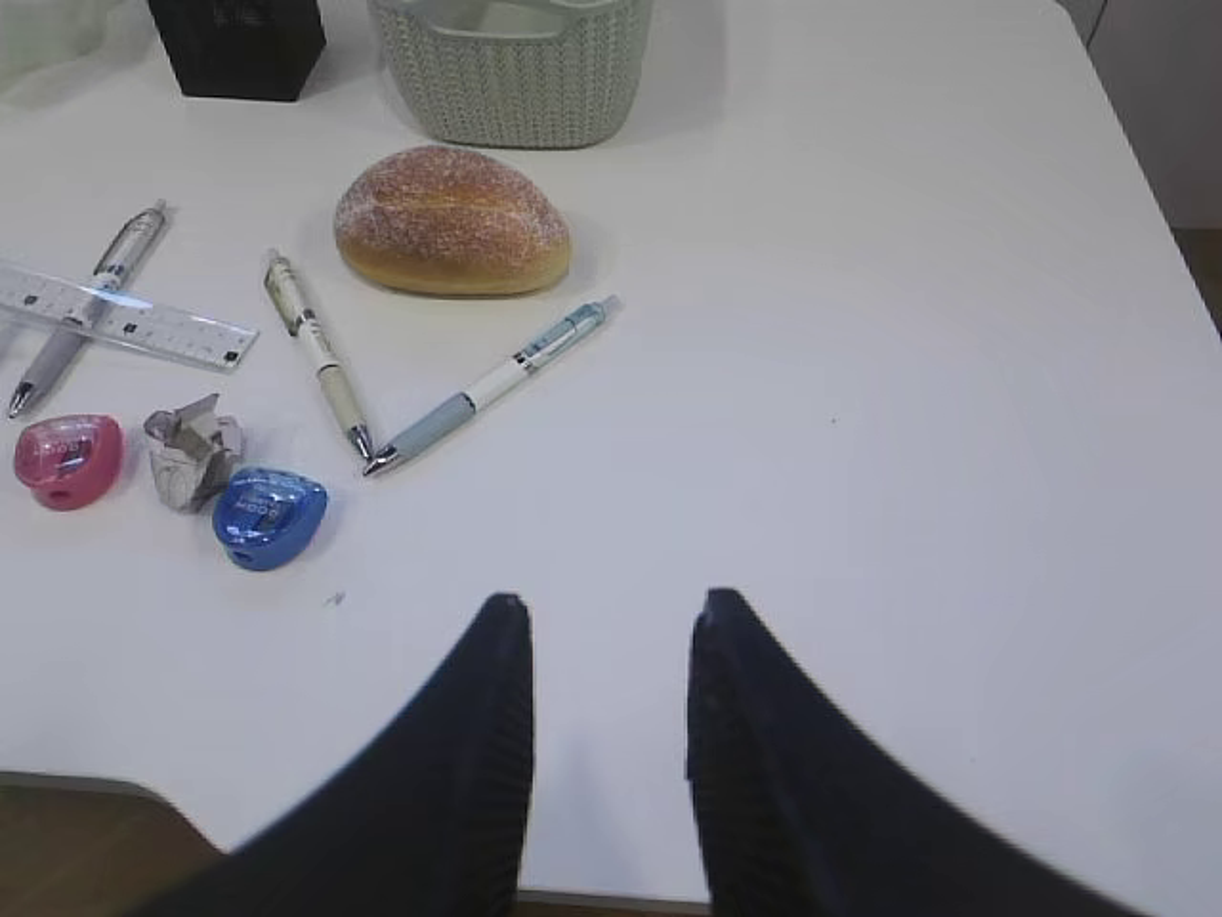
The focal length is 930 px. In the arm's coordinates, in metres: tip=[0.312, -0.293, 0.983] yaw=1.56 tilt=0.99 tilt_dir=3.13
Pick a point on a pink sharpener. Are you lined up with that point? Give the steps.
Pink sharpener: at (69, 457)
Where the gripper would land if lowered vertically: (598, 858)
Error right in the image: about -0.214 m
Error up in the image: about 0.153 m
Image right, in the arm's axes = (cos(yaw), sin(yaw)) = (cos(1.56), sin(1.56)) = (0.011, 1.000)
Image up, in the arm's axes = (-sin(yaw), cos(yaw)) = (-1.000, 0.011)
Move = error right * image right + error up * image up = -0.214 * (0.011, 1.000) + 0.153 * (-1.000, 0.011) = (-0.155, -0.212) m
New position = tip + move = (0.312, -0.293) + (-0.155, -0.212) = (0.157, -0.505) m
Length of the move = sqrt((-0.155)^2 + (-0.212)^2) = 0.263 m
Lined up (within 0.02 m)? 0.263 >= 0.02, so no
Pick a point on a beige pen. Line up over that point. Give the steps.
Beige pen: at (281, 285)
Where the gripper would land if lowered vertically: (598, 858)
Error right in the image: about -0.153 m
Error up in the image: about 0.261 m
Image right, in the arm's axes = (cos(yaw), sin(yaw)) = (cos(1.56), sin(1.56)) = (0.011, 1.000)
Image up, in the arm's axes = (-sin(yaw), cos(yaw)) = (-1.000, 0.011)
Move = error right * image right + error up * image up = -0.153 * (0.011, 1.000) + 0.261 * (-1.000, 0.011) = (-0.263, -0.150) m
New position = tip + move = (0.312, -0.293) + (-0.263, -0.150) = (0.049, -0.443) m
Length of the move = sqrt((-0.263)^2 + (-0.150)^2) = 0.303 m
Lined up already (within 0.02 m)? 0.303 >= 0.02, so no
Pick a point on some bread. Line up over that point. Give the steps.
Bread: at (443, 220)
Where the gripper would land if lowered vertically: (598, 858)
Error right in the image: about -0.068 m
Error up in the image: about 0.259 m
Image right, in the arm's axes = (cos(yaw), sin(yaw)) = (cos(1.56), sin(1.56)) = (0.011, 1.000)
Image up, in the arm's axes = (-sin(yaw), cos(yaw)) = (-1.000, 0.011)
Move = error right * image right + error up * image up = -0.068 * (0.011, 1.000) + 0.259 * (-1.000, 0.011) = (-0.260, -0.065) m
New position = tip + move = (0.312, -0.293) + (-0.260, -0.065) = (0.052, -0.358) m
Length of the move = sqrt((-0.260)^2 + (-0.065)^2) = 0.268 m
Lined up already (within 0.02 m)? 0.268 >= 0.02, so no
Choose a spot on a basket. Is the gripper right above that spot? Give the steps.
Basket: at (541, 75)
Where the gripper would land if lowered vertically: (598, 858)
Error right in the image: about -0.027 m
Error up in the image: about 0.376 m
Image right, in the arm's axes = (cos(yaw), sin(yaw)) = (cos(1.56), sin(1.56)) = (0.011, 1.000)
Image up, in the arm's axes = (-sin(yaw), cos(yaw)) = (-1.000, 0.011)
Move = error right * image right + error up * image up = -0.027 * (0.011, 1.000) + 0.376 * (-1.000, 0.011) = (-0.376, -0.023) m
New position = tip + move = (0.312, -0.293) + (-0.376, -0.023) = (-0.064, -0.316) m
Length of the move = sqrt((-0.376)^2 + (-0.023)^2) = 0.377 m
Lined up (within 0.02 m)? 0.377 >= 0.02, so no
